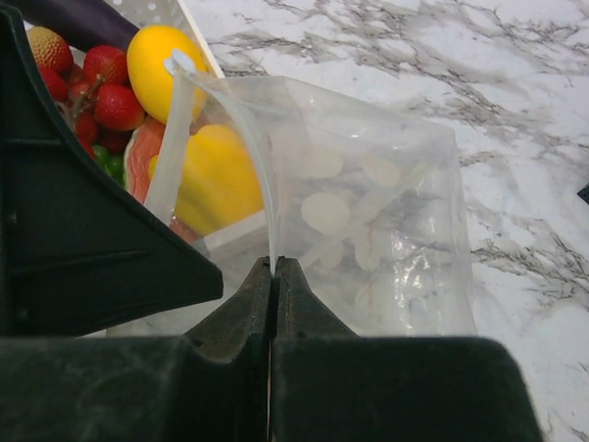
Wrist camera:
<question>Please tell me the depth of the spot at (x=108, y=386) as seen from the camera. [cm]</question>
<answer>Approximately 3.1 cm</answer>
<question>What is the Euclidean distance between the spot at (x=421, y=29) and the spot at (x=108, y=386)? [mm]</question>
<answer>Approximately 503 mm</answer>
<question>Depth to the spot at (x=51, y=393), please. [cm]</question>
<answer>Approximately 3.1 cm</answer>
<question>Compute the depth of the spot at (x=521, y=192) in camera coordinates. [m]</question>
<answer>Approximately 0.375 m</answer>
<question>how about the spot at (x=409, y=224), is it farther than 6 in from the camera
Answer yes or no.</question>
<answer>Yes</answer>
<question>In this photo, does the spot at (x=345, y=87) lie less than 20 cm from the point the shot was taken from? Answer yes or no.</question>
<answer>No</answer>
